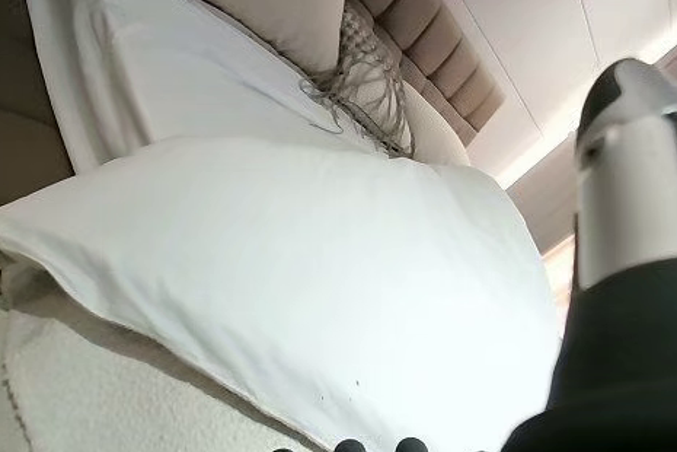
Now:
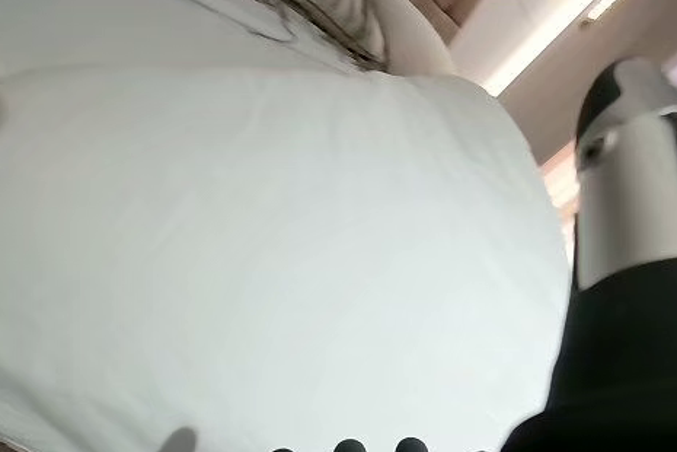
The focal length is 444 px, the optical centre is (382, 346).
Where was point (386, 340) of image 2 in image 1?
[403, 329]
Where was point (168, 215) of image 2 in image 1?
[264, 229]
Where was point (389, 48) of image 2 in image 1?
[415, 143]
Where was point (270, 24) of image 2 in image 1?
[325, 119]
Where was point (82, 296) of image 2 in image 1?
[212, 268]
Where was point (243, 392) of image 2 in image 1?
[307, 339]
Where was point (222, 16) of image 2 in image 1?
[291, 112]
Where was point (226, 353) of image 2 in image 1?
[297, 314]
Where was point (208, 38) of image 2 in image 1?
[282, 126]
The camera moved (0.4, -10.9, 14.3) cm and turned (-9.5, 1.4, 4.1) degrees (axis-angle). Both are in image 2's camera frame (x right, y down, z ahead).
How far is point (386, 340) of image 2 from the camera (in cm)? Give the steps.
Match in image 1: (403, 329)
Lens distortion: small
Without the rotation = (403, 329) rotated by (9.5, -1.4, -4.1) degrees = (388, 253)
Shift in y = 253 - 340 = -87 px
Pixels from centre = 253 - 346 = -93 px
Depth = (focal length * move down - pixels from centre * move ahead) / shift = (444 * (-10.9) - (-93) * 14.3) / (-87) = (-4839.6 - (-1329.9)) / (-87) = -3509.7 / (-87) = 40.3 cm
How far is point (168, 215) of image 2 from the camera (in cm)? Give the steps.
Match in image 1: (264, 229)
Lens distortion: small
Without the rotation = (264, 229) rotated by (9.5, -1.4, -4.1) degrees = (234, 155)
Shift in x = 234 - 168 = 66 px
Pixels from centre = 234 - 382 = -148 px
Depth = (focal length * move right - pixels from centre * move ahead) / shift = (444 * 0.4 - (-148) * 14.3) / 66 = (177.6 - (-2116.4)) / 66 = 2294 / 66 = 34.8 cm
